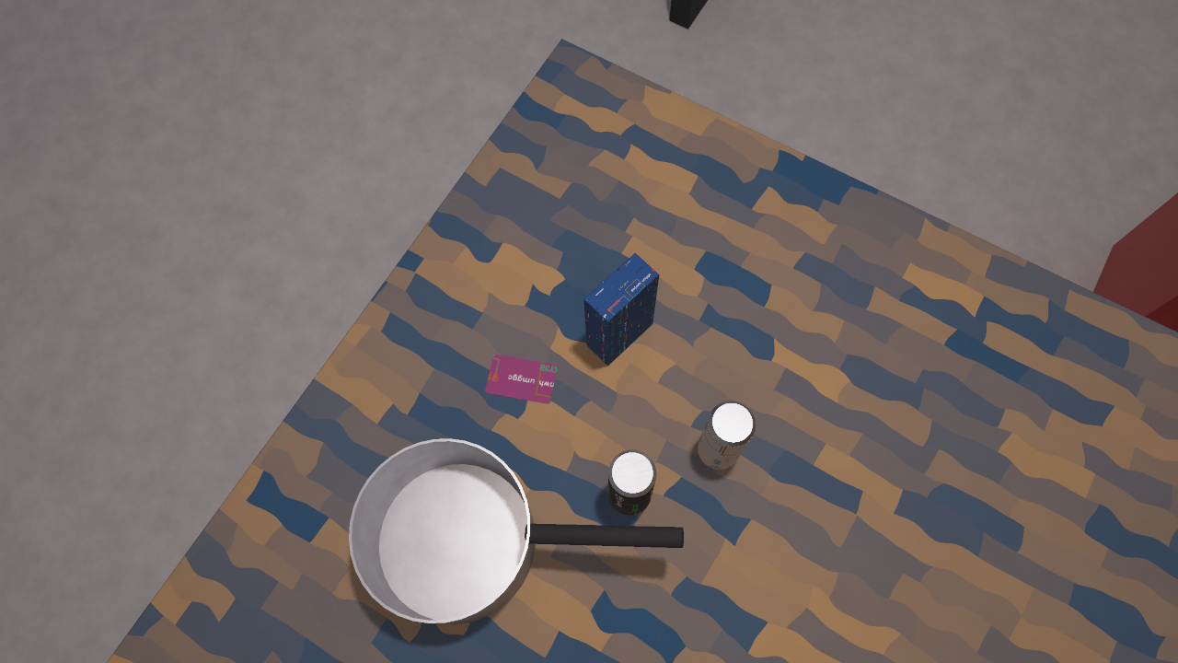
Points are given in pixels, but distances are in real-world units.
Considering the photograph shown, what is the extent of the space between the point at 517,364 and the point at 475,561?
0.255 meters

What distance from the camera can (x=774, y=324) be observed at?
3.802ft

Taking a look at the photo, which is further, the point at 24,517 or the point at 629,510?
the point at 24,517

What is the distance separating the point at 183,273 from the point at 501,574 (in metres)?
1.369

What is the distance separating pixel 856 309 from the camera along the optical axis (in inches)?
45.82

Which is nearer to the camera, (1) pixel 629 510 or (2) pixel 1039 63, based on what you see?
(1) pixel 629 510

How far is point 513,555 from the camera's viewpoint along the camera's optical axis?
1.057 m

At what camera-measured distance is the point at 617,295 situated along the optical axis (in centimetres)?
100.4

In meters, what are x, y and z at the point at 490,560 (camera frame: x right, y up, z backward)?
(-0.118, -0.276, -1.056)

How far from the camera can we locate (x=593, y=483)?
3.575 feet

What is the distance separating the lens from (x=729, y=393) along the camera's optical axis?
1.127 meters

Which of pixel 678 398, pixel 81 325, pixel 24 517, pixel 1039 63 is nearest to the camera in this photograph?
pixel 678 398

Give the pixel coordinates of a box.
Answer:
(620, 308)

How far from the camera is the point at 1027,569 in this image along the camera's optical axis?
1.043m

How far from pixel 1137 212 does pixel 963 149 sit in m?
0.416

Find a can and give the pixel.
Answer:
[726,435]

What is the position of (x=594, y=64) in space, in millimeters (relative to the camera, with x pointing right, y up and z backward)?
(8, 399, -1310)

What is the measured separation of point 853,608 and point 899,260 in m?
0.464

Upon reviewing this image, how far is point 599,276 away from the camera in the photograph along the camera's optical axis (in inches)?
46.79
